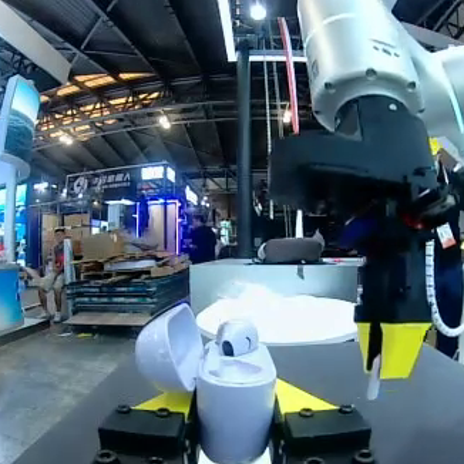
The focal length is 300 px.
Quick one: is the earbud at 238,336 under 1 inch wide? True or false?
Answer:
true
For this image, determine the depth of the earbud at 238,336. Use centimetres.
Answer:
9.8 centimetres
